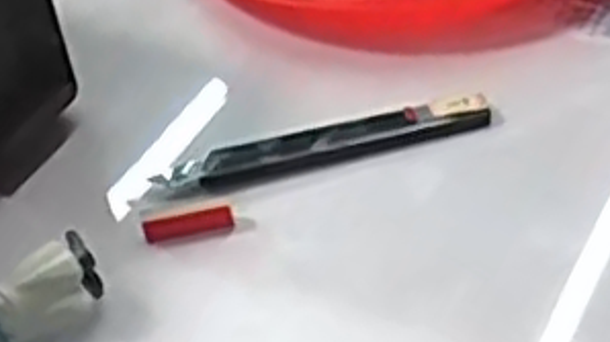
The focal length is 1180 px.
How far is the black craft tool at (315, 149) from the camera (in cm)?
48.3
